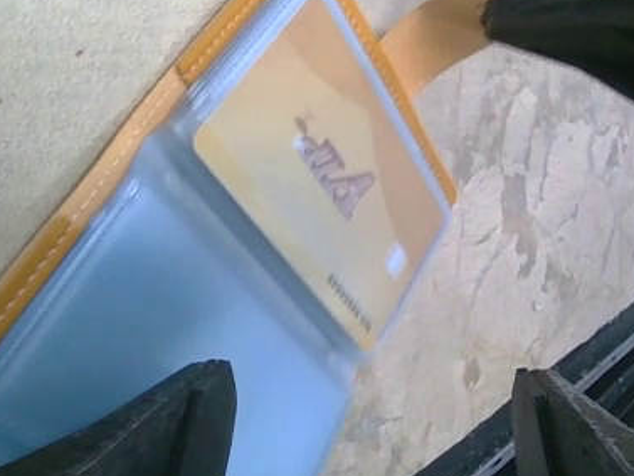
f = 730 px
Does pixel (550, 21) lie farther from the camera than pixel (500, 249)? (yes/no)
no
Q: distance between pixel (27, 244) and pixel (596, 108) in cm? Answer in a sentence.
It's about 31.1 centimetres.
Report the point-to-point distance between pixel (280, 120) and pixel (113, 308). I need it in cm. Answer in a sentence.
My estimate is 5.9 centimetres.
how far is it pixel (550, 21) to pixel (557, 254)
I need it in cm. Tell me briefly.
Looks like 18.3 centimetres.
